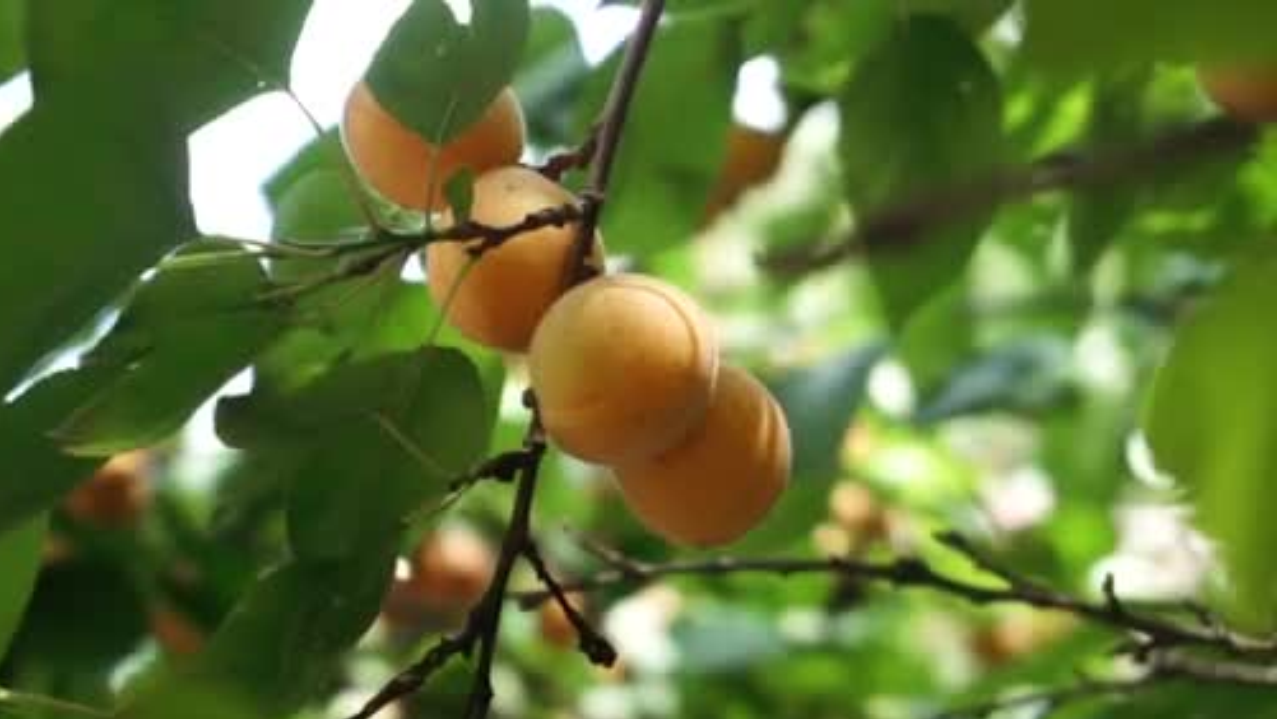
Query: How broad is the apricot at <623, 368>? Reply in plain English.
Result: From the image, the width of the apricot at <623, 368> is estimated at 3.9 centimeters.
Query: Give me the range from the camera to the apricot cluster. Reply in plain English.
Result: From where the picture was taken, the apricot cluster is about 66.4 centimeters away.
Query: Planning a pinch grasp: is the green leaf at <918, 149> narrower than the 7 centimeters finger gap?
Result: Yes
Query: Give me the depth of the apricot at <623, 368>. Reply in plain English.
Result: The distance from the camera to the apricot at <623, 368> comes out to 66.1 centimeters.
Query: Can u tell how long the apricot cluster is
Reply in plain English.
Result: Based on the photo, the length of the apricot cluster is estimated at 12.1 centimeters.
